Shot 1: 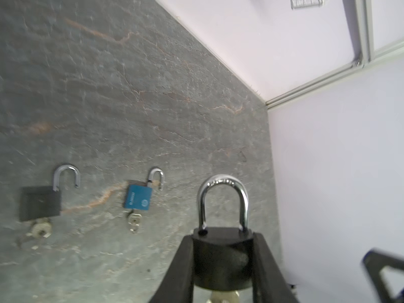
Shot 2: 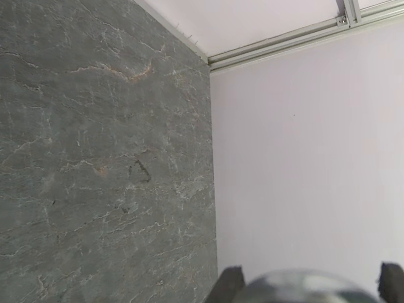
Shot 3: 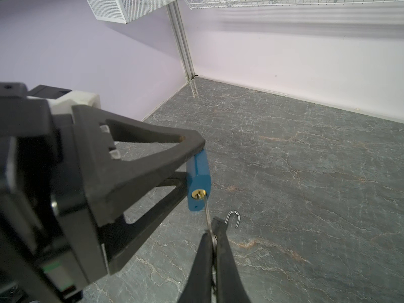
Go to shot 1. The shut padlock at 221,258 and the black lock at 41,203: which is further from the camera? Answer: The black lock, it's more distant.
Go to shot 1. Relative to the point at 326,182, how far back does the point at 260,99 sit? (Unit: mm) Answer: I'd say 156 millimeters.
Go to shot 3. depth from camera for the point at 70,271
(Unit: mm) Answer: Roughly 82 millimeters.
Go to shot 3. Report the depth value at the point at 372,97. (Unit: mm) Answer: I'd estimate 426 millimeters.
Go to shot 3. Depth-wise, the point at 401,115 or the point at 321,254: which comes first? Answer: The point at 321,254 is nearer the lens.
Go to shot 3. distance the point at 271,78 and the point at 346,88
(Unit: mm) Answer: Estimated: 220 millimeters.
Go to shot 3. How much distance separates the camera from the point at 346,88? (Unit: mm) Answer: It's roughly 452 millimeters from the lens.
